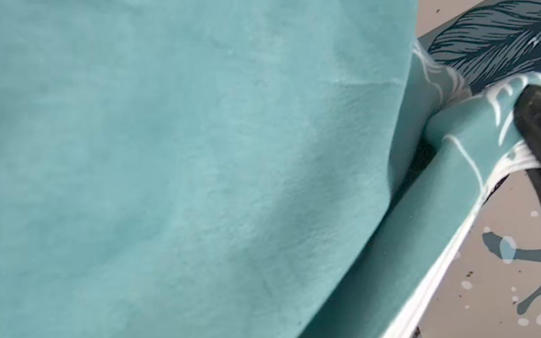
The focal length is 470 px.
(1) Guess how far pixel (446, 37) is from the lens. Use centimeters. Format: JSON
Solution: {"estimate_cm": 56.6}
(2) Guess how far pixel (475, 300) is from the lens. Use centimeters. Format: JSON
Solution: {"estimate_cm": 56.7}
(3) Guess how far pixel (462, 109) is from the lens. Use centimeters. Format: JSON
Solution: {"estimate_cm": 17.3}
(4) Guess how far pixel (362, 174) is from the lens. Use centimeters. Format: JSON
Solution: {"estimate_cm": 12.0}
